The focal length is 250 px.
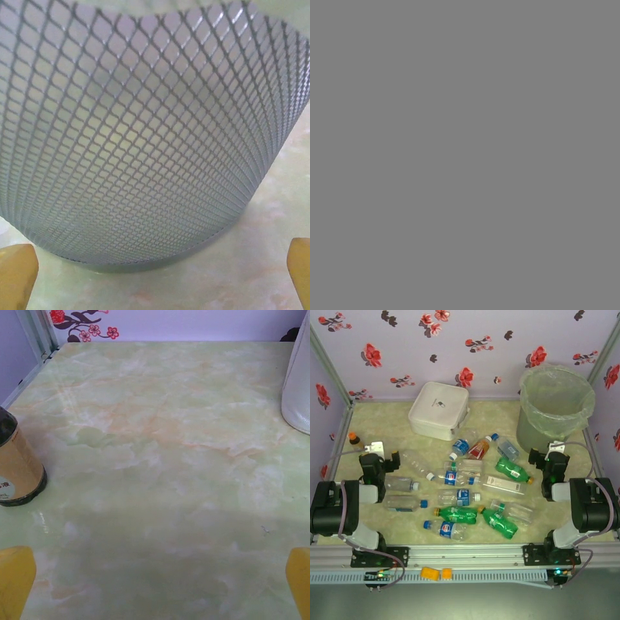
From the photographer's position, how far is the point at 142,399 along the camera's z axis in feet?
0.929

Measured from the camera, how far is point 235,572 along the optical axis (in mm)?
155

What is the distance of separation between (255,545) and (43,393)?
0.284 meters

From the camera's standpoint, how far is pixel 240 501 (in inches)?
7.40

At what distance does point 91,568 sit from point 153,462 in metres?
0.097

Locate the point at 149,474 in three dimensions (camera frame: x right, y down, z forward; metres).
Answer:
(-0.004, 0.008, 0.212)

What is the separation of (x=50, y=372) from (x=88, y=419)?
0.128 meters

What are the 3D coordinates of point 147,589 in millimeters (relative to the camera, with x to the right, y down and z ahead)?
(-5, 75, 153)

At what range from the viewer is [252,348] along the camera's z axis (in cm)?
34.5

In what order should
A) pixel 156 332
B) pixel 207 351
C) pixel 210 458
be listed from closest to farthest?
pixel 210 458 → pixel 207 351 → pixel 156 332

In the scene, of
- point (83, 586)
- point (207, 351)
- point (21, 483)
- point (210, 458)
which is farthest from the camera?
point (207, 351)

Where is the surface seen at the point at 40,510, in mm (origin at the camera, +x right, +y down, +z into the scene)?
(-88, 35, 196)

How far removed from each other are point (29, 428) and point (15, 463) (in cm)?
10.1

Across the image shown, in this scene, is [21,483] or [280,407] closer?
[21,483]

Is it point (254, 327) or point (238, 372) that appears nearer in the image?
point (238, 372)

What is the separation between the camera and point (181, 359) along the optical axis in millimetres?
337

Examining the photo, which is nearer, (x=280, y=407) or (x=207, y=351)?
(x=280, y=407)

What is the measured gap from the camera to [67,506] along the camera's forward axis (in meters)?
0.196

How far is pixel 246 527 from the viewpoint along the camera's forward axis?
17.4 centimetres

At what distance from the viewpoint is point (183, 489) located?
0.654ft

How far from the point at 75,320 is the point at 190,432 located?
314 mm

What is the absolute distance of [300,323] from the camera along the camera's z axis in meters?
0.361

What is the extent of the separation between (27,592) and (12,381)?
1.224 feet
